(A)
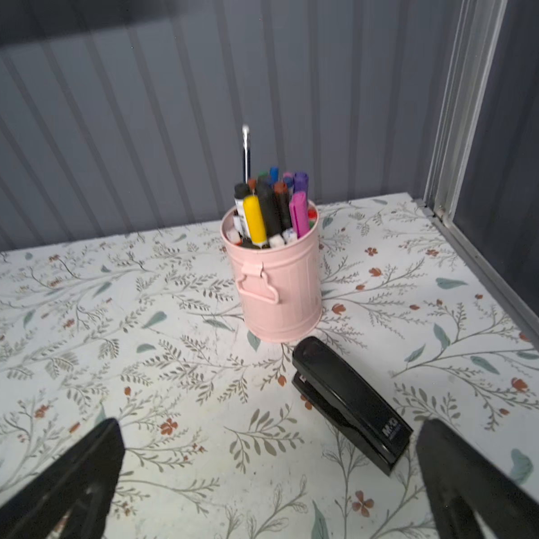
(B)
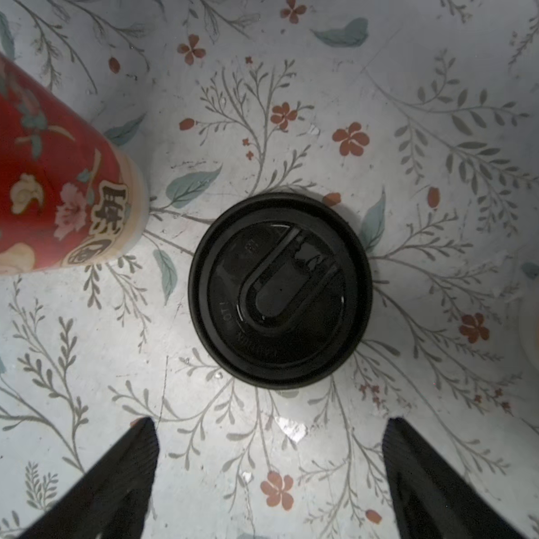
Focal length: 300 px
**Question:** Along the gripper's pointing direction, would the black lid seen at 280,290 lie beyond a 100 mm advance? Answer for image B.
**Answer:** no

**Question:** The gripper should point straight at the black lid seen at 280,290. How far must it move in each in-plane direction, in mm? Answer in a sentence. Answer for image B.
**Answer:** In its own frame, the gripper should go toward the black lid seen at 280,290 by 1 mm right and 18 mm up.

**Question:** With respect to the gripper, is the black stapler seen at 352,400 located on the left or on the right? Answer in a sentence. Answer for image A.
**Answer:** The black stapler seen at 352,400 is positioned to the gripper's right.

